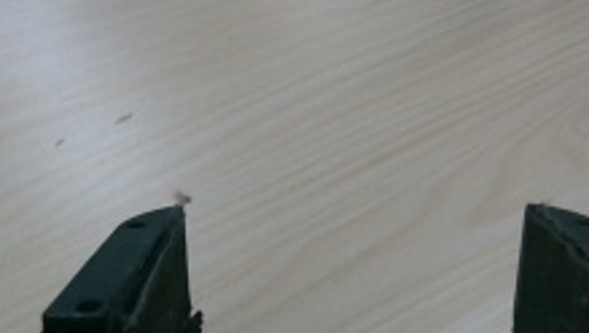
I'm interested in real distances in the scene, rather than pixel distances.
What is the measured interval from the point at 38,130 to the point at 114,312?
0.879 ft

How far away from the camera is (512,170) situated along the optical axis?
25.8cm

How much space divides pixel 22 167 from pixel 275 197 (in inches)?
5.04

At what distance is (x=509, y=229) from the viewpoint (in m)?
0.231

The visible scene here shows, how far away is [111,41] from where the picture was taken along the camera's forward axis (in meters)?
0.383

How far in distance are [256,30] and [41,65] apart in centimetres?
13.4

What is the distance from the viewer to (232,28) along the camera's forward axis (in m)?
0.385

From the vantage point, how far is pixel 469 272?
0.216 m

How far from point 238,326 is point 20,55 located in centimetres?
26.3

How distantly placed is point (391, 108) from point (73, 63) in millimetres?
197

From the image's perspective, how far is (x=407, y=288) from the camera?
212mm

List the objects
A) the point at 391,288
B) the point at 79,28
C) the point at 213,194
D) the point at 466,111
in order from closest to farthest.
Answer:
the point at 391,288, the point at 213,194, the point at 466,111, the point at 79,28

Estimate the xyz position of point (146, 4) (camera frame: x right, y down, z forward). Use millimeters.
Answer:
(-104, -114, 421)

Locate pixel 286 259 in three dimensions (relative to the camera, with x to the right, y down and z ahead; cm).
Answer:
(-0.3, 3.7, 22.8)

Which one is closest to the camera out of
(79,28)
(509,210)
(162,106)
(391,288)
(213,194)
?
(391,288)

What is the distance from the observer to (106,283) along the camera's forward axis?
2.93 inches

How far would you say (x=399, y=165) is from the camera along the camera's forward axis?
26.7 centimetres

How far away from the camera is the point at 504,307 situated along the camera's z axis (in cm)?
20.3

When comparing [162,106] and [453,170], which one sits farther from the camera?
[162,106]

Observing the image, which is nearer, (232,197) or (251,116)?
(232,197)

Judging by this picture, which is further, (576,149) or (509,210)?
(576,149)

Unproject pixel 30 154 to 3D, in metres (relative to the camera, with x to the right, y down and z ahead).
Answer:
(-0.131, -0.006, 0.294)

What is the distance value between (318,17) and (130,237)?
0.322 meters
